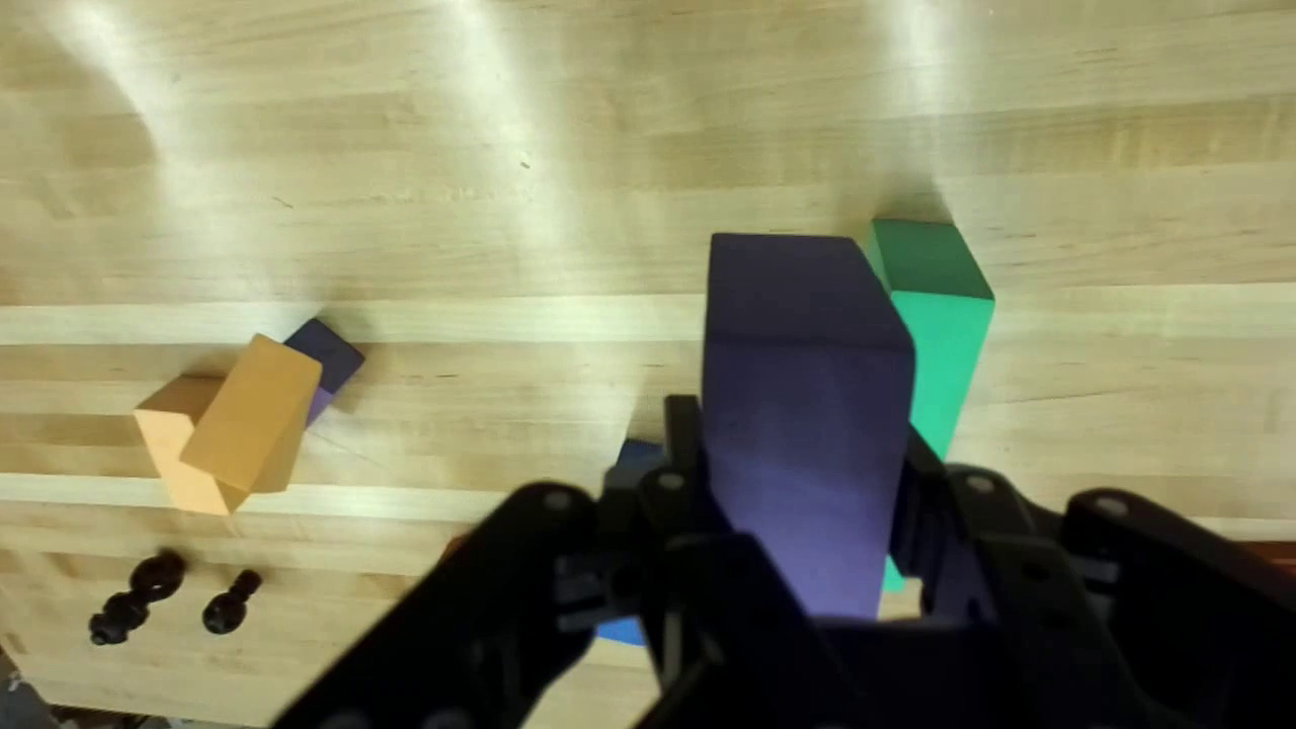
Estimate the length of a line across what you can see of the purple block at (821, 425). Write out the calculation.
True size ≈ 3.7 cm
Opposite edges: (703, 419), (907, 431)
Size in pixels = √((907 - 703)² + (431 - 419)²) = 204 px
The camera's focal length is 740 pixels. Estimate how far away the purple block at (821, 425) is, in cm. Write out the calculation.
Distance from the camera = focal length × true size / size in pixels = 740 × 3.7 / 204 = 13.4 cm
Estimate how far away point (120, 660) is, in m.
0.640
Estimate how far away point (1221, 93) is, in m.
0.283
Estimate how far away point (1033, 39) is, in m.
0.284
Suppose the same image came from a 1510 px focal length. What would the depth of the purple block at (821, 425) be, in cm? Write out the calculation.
Distance from the camera = focal length × true size / size in pixels = 1510 × 3.7 / 204 = 27.4 cm
